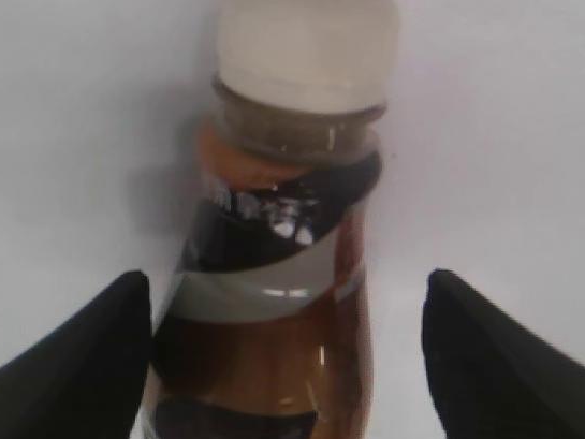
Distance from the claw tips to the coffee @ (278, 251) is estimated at 0.028 meters.
